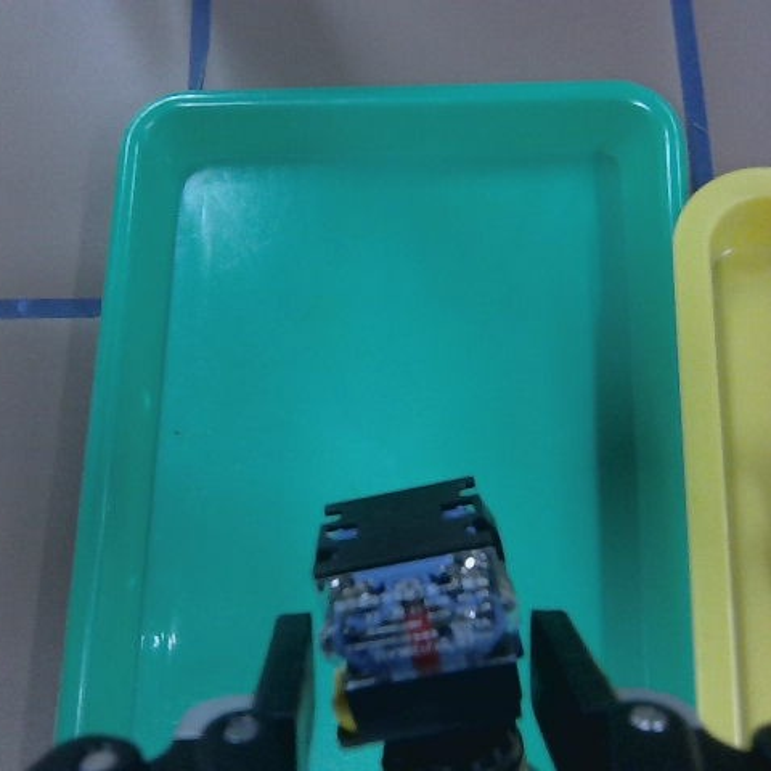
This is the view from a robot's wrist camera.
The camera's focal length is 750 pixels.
**Measure the sideways offset of the green tray at 330,320 from the jaws. Give it in cm. Reply in plain English.**
2.8 centimetres to the left or so.

**sideways move needed to align with the yellow tray at 747,484? Give it in cm. Reply in plain English.**
Approximately 14.7 centimetres to the right.

**Along the gripper's axis, how far is the green tray at 330,320 ahead of the jaws? Give it in cm. Reply in plain English.**
19.2 centimetres in the pointing direction.

**How far forward is the yellow tray at 747,484, measured from the fingertips along where the gripper points? Give it in cm. Reply in plain English.**
Roughly 15.1 centimetres ahead of the tips.

**Seen from my wrist camera, is the green tray at 330,320 above or below my line, and how far? Give it in cm. Reply in plain English.**
You need 6.7 centimetres up.

